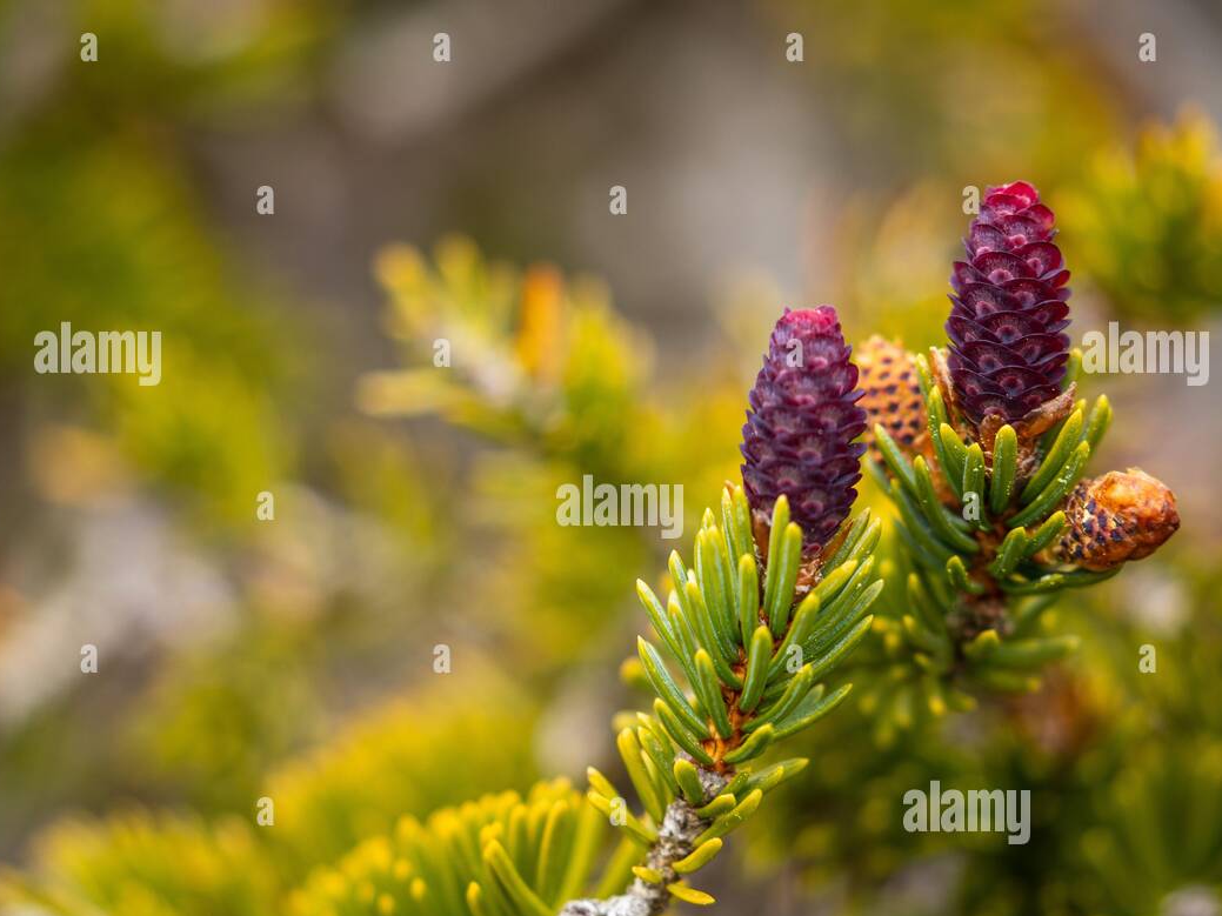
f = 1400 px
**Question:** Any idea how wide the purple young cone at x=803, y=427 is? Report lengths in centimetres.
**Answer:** 0.9 cm or so.

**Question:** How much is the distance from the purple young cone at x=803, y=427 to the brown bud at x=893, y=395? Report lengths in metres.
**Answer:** Close to 0.018 m.

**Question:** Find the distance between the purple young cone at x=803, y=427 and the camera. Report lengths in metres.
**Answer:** I'd estimate 0.108 m.

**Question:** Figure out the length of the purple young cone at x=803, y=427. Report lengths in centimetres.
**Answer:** Maybe 1.9 cm.

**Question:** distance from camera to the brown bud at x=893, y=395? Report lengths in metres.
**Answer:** It's roughly 0.122 m from the lens.

